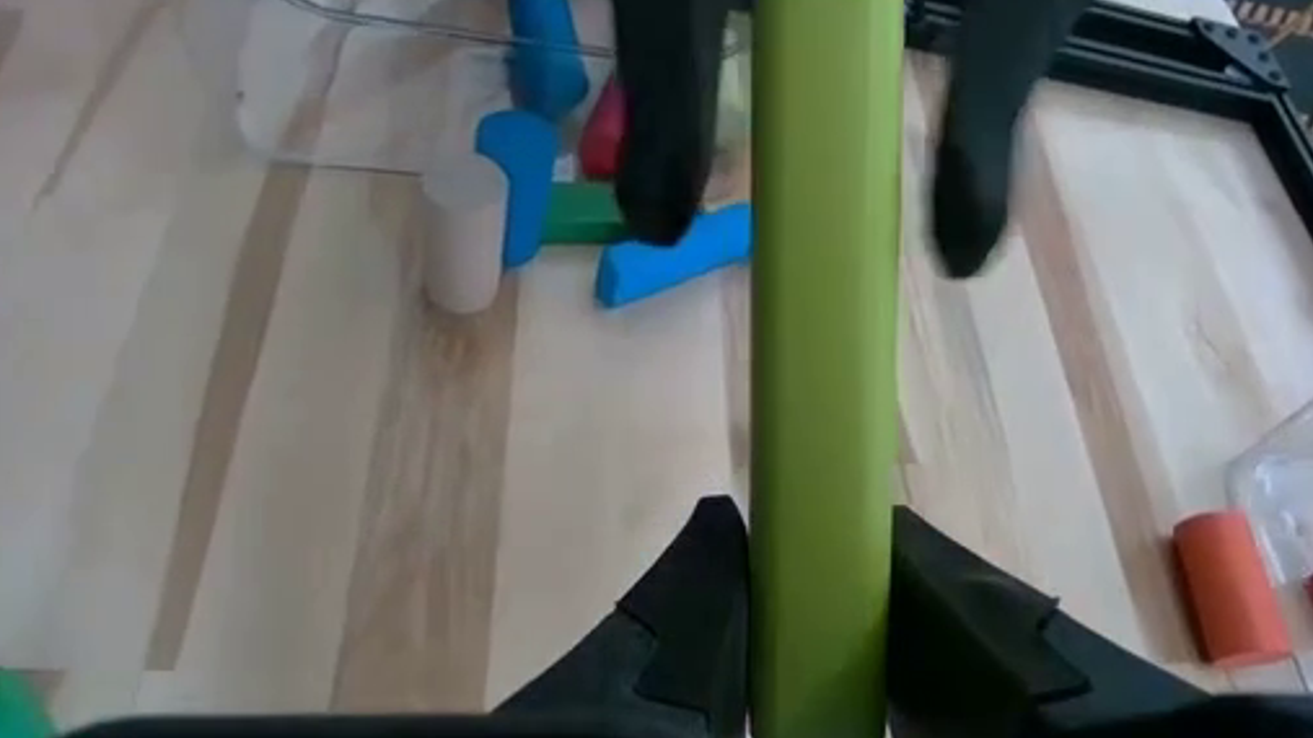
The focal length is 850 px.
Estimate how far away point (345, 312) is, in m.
0.322
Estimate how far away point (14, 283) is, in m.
0.291
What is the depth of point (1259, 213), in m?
0.536
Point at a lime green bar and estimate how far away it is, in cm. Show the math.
Location: (830, 14)
Edges: (753, 364), (893, 365)
Apparent size = √((893 − 753)² + (365 − 364)²) = 140 px
Actual size ≈ 1.4 cm
Depth = focal length × actual size ÷ apparent size = 850 × 1.4 ÷ 140 = 8.5 cm
